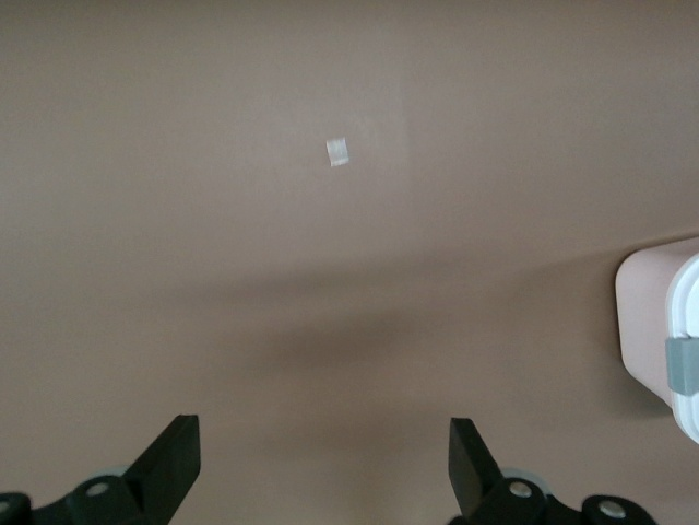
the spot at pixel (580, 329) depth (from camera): 589 millimeters.
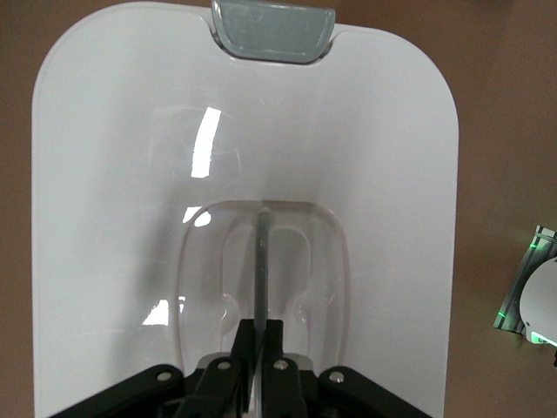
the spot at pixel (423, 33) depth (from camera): 432 millimeters.
